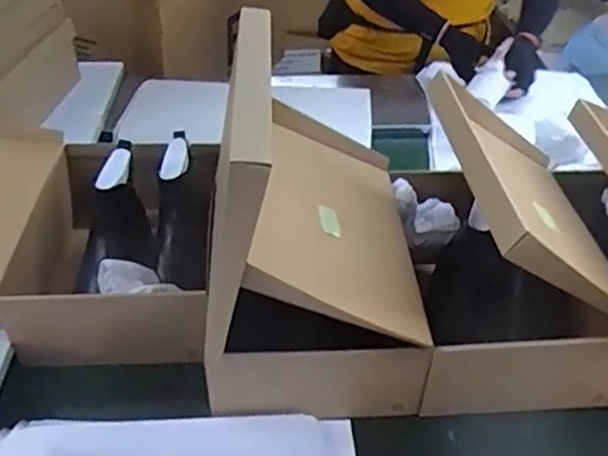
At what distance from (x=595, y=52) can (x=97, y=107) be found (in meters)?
1.373

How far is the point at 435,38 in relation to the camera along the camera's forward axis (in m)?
1.398

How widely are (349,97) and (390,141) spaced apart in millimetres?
142

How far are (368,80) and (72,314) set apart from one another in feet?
2.857

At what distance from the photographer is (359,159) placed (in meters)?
0.925

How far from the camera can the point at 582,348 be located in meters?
0.723

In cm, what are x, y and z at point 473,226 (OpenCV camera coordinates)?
(22.2, -0.2, 84.2)

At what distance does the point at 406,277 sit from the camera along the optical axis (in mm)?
844

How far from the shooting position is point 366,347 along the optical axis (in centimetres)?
70.2

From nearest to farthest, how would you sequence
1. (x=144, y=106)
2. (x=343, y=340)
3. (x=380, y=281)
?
1. (x=343, y=340)
2. (x=380, y=281)
3. (x=144, y=106)

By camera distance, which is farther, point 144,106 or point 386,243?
point 144,106

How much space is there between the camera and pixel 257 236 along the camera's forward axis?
59.6cm

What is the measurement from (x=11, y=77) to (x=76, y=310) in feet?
1.650

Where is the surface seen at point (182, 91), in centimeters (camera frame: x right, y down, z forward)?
(-24.9, -27.8, 131.7)

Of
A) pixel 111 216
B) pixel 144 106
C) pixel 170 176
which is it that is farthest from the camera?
pixel 144 106

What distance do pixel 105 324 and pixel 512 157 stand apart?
0.566m

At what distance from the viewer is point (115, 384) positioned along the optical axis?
2.725ft

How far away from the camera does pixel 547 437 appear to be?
76.8cm

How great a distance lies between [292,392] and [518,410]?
0.287m

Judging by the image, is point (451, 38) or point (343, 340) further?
point (451, 38)

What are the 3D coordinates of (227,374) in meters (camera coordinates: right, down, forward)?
(-0.085, 0.161, 0.710)

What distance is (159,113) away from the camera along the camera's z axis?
1281 mm

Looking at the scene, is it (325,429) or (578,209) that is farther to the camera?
(578,209)
